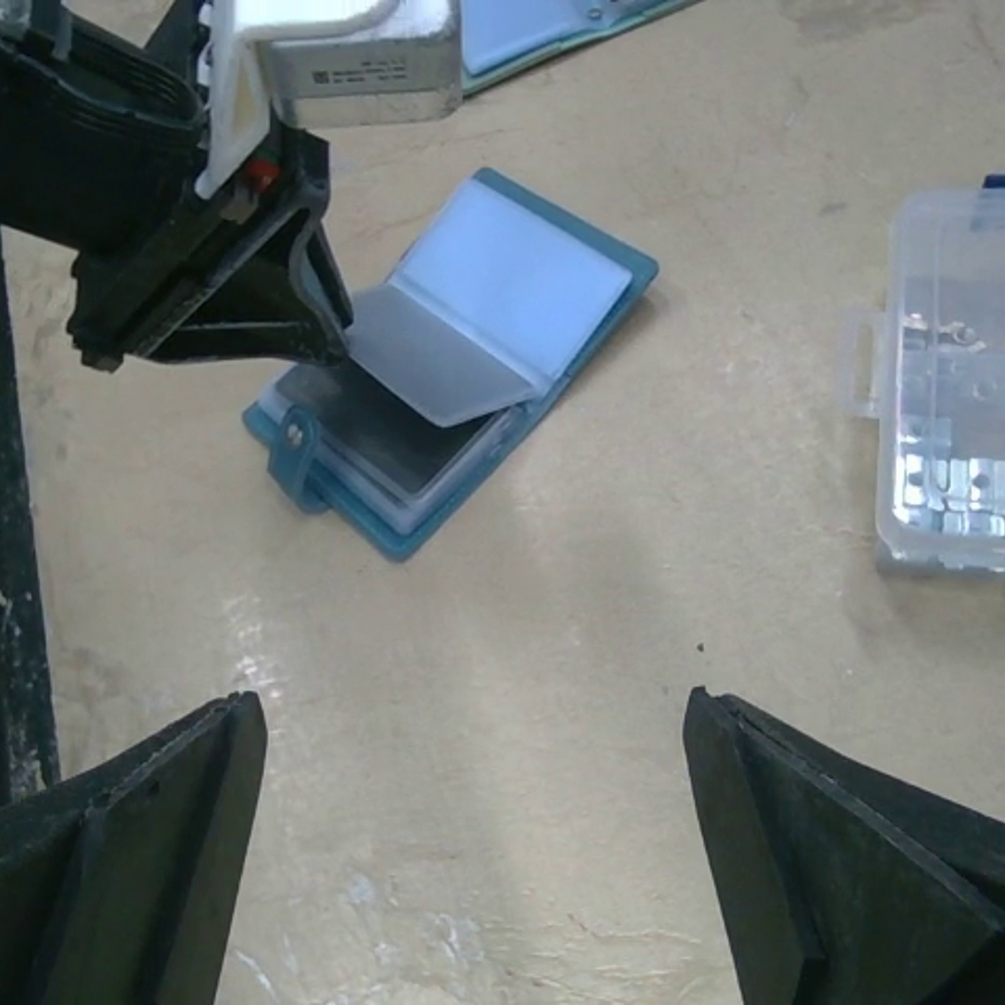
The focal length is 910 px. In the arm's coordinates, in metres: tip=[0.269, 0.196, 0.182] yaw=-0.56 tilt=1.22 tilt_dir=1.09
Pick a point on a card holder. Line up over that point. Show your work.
Card holder: at (388, 430)
Where the gripper would land: (584, 857)
Offset right in the image ≈ -0.065 m
Offset up in the image ≈ 0.160 m
Image right, in the arm's axes = (cos(yaw), sin(yaw)) = (cos(-0.56), sin(-0.56)) = (0.847, -0.531)
Image up, in the arm's axes = (-sin(yaw), cos(yaw)) = (0.531, 0.847)
Move = offset right · image right + offset up · image up = -0.065 · (0.847, -0.531) + 0.160 · (0.531, 0.847) = (0.030, 0.170) m
Goal = tip + move = (0.269, 0.196) + (0.030, 0.170) = (0.299, 0.366) m
Length of the move = √(0.030² + 0.170²) = 0.173 m
Lined up before moving (within 0.02 m)? 0.173 ≥ 0.02, so no
